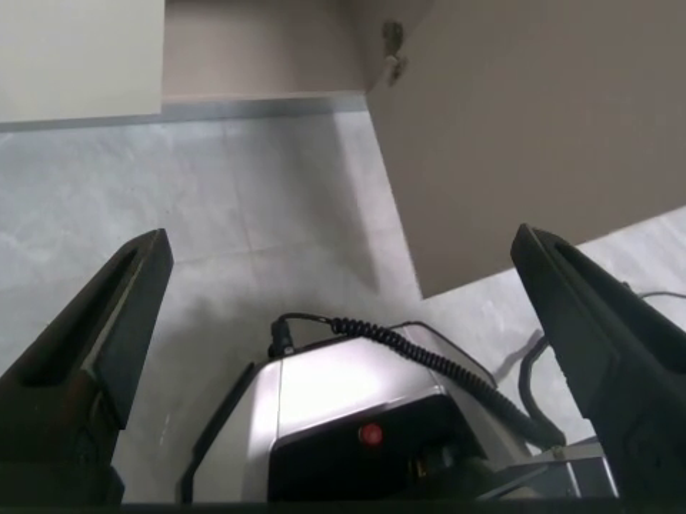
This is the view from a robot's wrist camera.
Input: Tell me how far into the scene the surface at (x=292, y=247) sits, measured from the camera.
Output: 861 millimetres
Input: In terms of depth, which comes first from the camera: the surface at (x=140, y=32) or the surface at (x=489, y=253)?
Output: the surface at (x=140, y=32)
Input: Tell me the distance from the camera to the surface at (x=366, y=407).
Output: 548 millimetres
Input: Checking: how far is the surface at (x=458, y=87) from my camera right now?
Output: 685 millimetres
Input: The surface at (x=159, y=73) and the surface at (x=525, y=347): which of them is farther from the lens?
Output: the surface at (x=525, y=347)
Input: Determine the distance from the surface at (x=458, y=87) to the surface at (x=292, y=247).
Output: 388 millimetres
